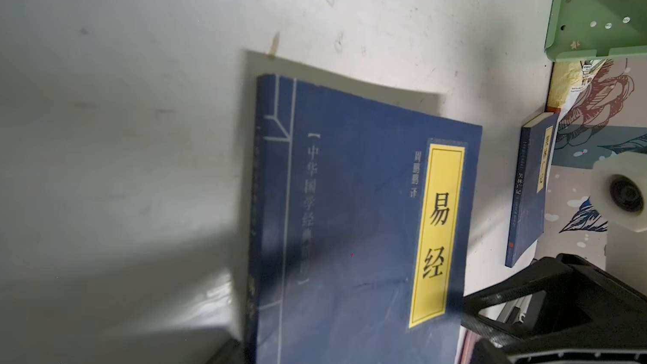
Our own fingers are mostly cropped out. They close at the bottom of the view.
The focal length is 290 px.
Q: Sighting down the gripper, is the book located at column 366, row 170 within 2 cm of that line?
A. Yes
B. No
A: B.
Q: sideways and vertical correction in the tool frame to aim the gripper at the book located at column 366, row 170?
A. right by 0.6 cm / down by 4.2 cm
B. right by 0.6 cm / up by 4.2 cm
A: B.
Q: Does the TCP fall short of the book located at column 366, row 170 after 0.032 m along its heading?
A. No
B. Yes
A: B.
